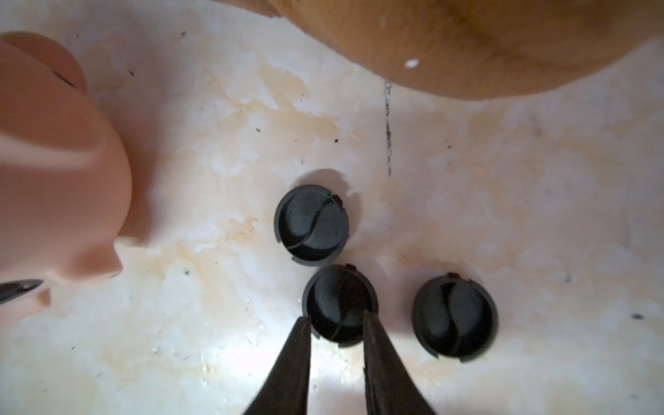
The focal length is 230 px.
Operator: Looking at this frame, how far are the fingertips from the black plug at [339, 305], in cm? Roughly is fine.
Robot: 2
